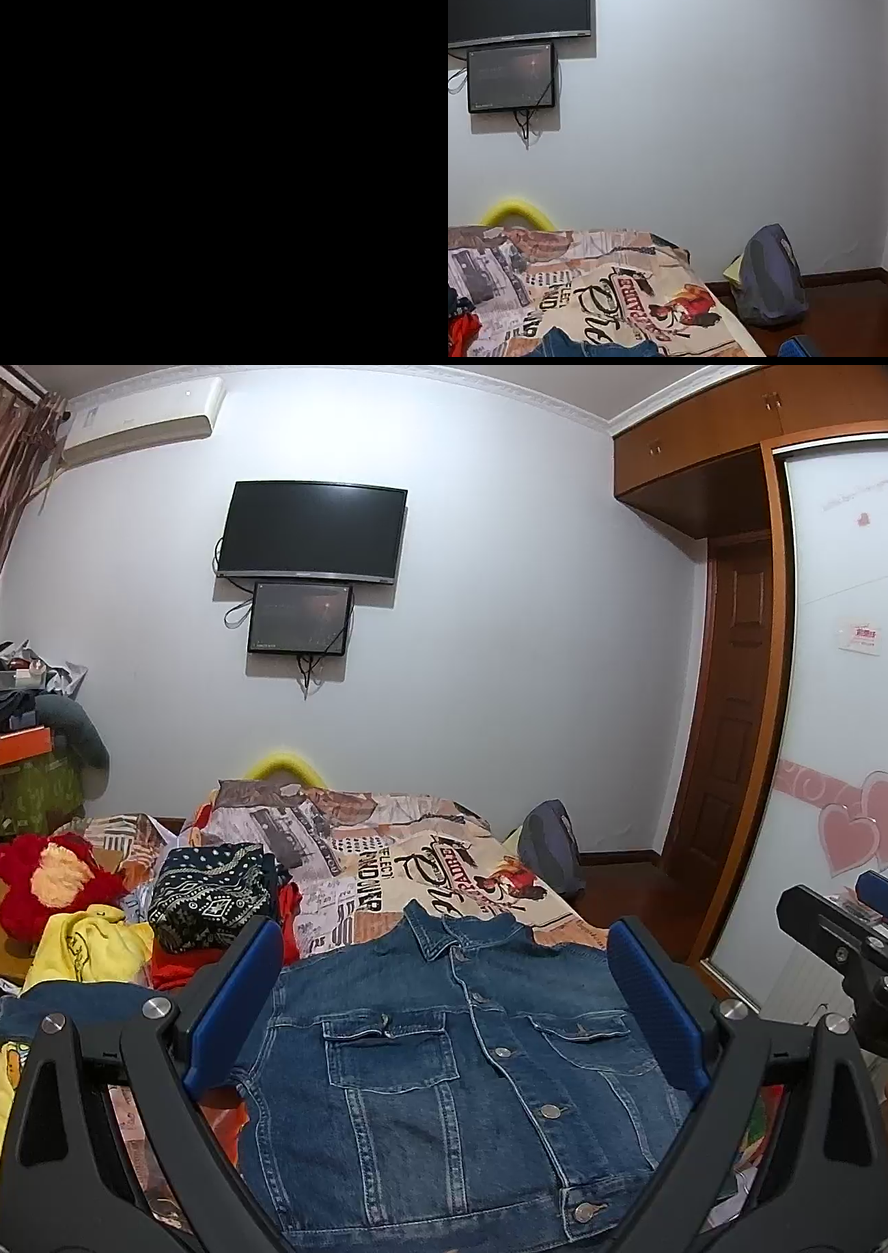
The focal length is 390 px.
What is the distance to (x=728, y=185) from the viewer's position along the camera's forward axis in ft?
6.151

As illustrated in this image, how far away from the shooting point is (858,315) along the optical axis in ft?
5.690

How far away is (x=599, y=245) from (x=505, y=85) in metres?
0.898

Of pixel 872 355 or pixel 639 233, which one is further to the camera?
pixel 872 355

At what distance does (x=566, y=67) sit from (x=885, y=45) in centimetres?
173.8

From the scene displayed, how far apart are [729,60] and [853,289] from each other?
141.1 centimetres

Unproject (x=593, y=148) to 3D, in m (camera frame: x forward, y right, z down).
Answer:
(1.724, -0.323, -0.135)

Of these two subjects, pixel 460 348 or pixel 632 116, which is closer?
pixel 460 348

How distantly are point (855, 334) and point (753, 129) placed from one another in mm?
1067

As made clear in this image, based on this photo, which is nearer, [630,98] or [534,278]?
[534,278]

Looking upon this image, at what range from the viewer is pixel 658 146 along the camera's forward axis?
1.779 metres

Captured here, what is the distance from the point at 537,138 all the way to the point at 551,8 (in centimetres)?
58.6

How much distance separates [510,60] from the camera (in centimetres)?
151.8

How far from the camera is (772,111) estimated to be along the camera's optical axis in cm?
185.8

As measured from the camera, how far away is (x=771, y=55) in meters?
1.813

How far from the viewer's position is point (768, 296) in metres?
1.640

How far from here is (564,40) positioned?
1618mm

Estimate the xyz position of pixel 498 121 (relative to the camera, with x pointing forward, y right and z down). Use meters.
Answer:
(1.620, -0.734, -0.267)

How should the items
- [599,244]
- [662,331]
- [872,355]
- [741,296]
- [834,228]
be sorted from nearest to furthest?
1. [662,331]
2. [599,244]
3. [872,355]
4. [741,296]
5. [834,228]

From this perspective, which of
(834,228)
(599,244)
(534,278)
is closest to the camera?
(534,278)

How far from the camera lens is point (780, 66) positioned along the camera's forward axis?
1830mm

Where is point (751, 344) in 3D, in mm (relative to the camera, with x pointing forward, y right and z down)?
(749, 180, 333)

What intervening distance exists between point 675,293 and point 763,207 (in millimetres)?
1151
